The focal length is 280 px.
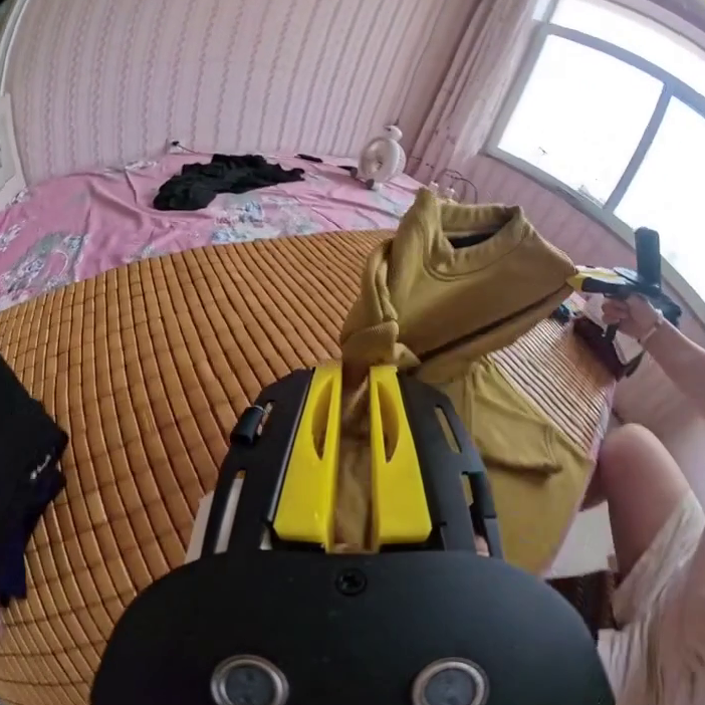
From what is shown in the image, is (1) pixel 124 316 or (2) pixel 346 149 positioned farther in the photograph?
(2) pixel 346 149

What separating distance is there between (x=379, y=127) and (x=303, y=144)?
693 mm

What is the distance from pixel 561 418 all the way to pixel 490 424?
266 mm

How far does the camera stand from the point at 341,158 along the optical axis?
1.850 meters

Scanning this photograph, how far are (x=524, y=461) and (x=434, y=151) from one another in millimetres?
2608

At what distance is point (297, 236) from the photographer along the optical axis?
796 millimetres

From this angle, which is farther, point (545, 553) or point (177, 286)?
point (177, 286)

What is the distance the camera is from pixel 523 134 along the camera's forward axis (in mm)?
1717

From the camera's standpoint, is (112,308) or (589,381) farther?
(589,381)

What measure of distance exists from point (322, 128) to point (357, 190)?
0.960 meters

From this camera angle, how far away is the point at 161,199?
0.747 m

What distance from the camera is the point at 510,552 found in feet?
1.038

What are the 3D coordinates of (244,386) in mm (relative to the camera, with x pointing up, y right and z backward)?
(-51, -166, -413)

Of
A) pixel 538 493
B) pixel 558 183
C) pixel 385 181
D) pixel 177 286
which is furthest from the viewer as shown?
pixel 558 183

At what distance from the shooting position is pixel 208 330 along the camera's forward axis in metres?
0.466

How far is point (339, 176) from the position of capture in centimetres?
141.1

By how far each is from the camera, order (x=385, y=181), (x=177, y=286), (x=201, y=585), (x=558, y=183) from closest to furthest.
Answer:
(x=201, y=585) → (x=177, y=286) → (x=385, y=181) → (x=558, y=183)

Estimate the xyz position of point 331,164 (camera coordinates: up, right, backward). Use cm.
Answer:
(120.7, -14.0, -157.9)

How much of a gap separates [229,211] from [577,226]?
226.7 cm

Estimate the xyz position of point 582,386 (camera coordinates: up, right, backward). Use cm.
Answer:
(-9.9, 70.0, -68.0)

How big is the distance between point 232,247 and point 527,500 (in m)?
0.853

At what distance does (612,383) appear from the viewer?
2.494 feet

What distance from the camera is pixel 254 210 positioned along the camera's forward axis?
0.864 metres
